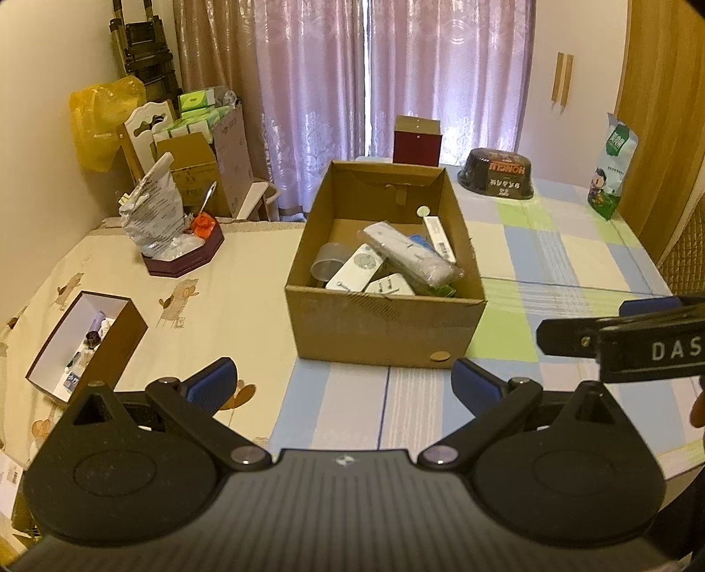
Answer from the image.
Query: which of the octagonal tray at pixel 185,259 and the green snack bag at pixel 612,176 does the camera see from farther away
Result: The octagonal tray is farther.
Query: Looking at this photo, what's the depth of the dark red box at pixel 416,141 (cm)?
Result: I'd say 65.8 cm.
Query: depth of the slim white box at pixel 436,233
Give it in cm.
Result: Close to 49.9 cm.
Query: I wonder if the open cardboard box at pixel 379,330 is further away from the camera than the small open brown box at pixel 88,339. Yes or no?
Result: no
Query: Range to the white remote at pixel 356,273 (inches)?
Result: 17.2 in from the camera.
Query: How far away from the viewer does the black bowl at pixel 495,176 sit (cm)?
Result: It's about 70.7 cm away.
